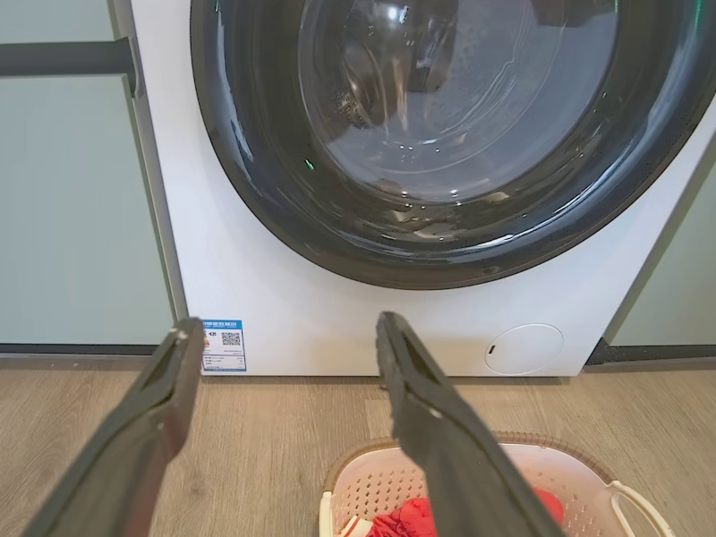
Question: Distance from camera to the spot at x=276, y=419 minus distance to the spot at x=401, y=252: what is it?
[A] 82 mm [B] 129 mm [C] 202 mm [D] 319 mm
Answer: B

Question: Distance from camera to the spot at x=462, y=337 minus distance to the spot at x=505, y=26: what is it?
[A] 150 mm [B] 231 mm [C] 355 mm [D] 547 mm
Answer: B

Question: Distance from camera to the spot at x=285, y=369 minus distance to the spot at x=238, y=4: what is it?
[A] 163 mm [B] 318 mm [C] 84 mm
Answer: B

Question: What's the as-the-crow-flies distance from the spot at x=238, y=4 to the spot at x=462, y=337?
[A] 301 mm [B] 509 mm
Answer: B

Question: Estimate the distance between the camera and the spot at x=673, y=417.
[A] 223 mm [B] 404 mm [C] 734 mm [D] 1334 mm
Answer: C

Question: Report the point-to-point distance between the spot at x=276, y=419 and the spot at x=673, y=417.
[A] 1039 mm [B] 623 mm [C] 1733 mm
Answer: B

